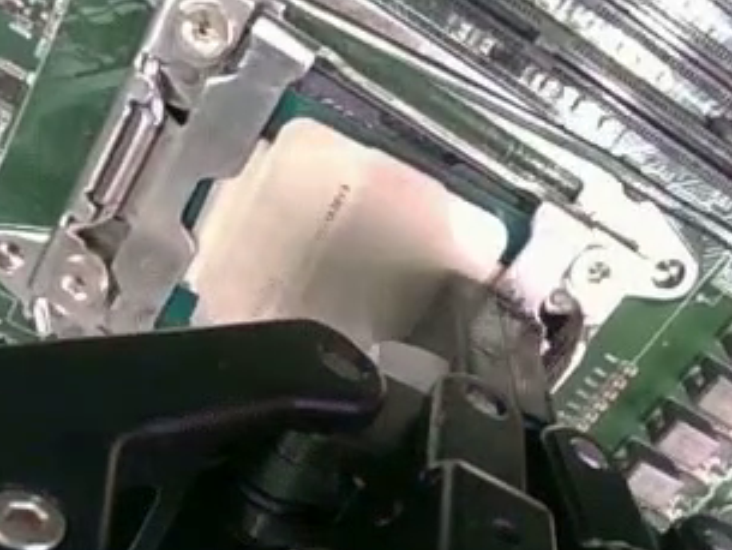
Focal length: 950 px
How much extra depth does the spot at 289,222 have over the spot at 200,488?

4.2 cm.

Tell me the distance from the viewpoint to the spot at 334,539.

11.3 cm.

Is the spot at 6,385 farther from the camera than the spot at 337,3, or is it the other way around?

The spot at 337,3.

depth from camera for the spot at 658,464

16.9 cm.

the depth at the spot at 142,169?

15.2 cm.

